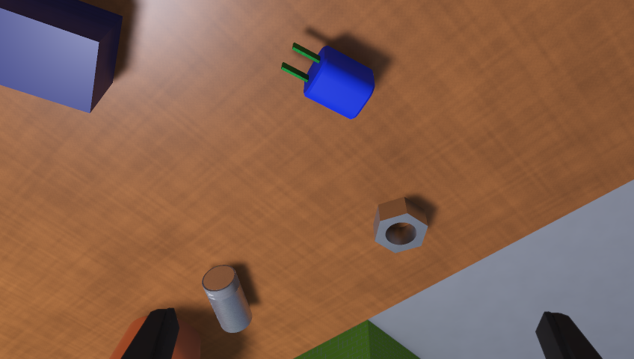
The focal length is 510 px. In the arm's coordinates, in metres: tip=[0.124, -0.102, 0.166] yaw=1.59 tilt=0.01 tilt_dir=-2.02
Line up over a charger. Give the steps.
Charger: pixel (335, 80)
Where the gripper would land: (343, 38)
Gap right in the image ≈ -0.004 m
Gap up in the image ≈ -0.011 m
Image right, in the arm's axes = (cos(yaw), sin(yaw)) = (cos(1.59), sin(1.59)) = (-0.019, 1.000)
Image up, in the arm's axes = (-sin(yaw), cos(yaw)) = (-1.000, -0.019)
Move = gap right · image right + gap up · image up = -0.004 · (-0.019, 1.000) + (-0.011) · (-1.000, -0.019) = (0.011, -0.004) m
Goal = tip + move = (0.124, -0.102) + (0.011, -0.004) = (0.135, -0.106) m
Length of the move = √(0.011² + (-0.004)²) = 0.012 m
Lined up to begin with (within 0.02 m)? 0.012 < 0.02, so yes
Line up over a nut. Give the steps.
Nut: pixel (400, 234)
Where the gripper would land: (343, 38)
Gap right in the image ≈ 0.045 m
Gap up in the image ≈ -0.138 m
Image right, in the arm's axes = (cos(yaw), sin(yaw)) = (cos(1.59), sin(1.59)) = (-0.019, 1.000)
Image up, in the arm's axes = (-sin(yaw), cos(yaw)) = (-1.000, -0.019)
Move = gap right · image right + gap up · image up = 0.045 · (-0.019, 1.000) + (-0.138) · (-1.000, -0.019) = (0.137, 0.048) m
Goal = tip + move = (0.124, -0.102) + (0.137, 0.048) = (0.261, -0.054) m
Length of the move = √(0.137² + 0.048²) = 0.145 m
Lined up to begin with (within 0.02 m)? 0.145 ≥ 0.02, so no
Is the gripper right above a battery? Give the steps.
Battery: pixel (227, 298)
Where the gripper would land: (343, 38)
Gap right in the image ≈ -0.078 m
Gap up in the image ≈ -0.190 m
Image right, in the arm's axes = (cos(yaw), sin(yaw)) = (cos(1.59), sin(1.59)) = (-0.019, 1.000)
Image up, in the arm's axes = (-sin(yaw), cos(yaw)) = (-1.000, -0.019)
Move = gap right · image right + gap up · image up = -0.078 · (-0.019, 1.000) + (-0.190) · (-1.000, -0.019) = (0.191, -0.074) m
Goal = tip + move = (0.124, -0.102) + (0.191, -0.074) = (0.315, -0.176) m
Length of the move = √(0.191² + (-0.074)²) = 0.205 m
Lined up (within 0.02 m)? 0.205 ≥ 0.02, so no
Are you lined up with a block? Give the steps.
Block: pixel (58, 50)
Where the gripper would land: (343, 38)
Gap right in the image ≈ -0.138 m
Gap up in the image ≈ 0.007 m, ignoring height (the point only appears below the landing spot because of the viewpoint)
Image right, in the arm's axes = (cos(yaw), sin(yaw)) = (cos(1.59), sin(1.59)) = (-0.019, 1.000)
Image up, in the arm's axes = (-sin(yaw), cos(yaw)) = (-1.000, -0.019)
Move = gap right · image right + gap up · image up = -0.138 · (-0.019, 1.000) + 0.007 · (-1.000, -0.019) = (-0.004, -0.138) m
Goal = tip + move = (0.124, -0.102) + (-0.004, -0.138) = (0.120, -0.240) m
Length of the move = √((-0.004)² + (-0.138)²) = 0.138 m
Lined up (within 0.02 m)? 0.138 ≥ 0.02, so no
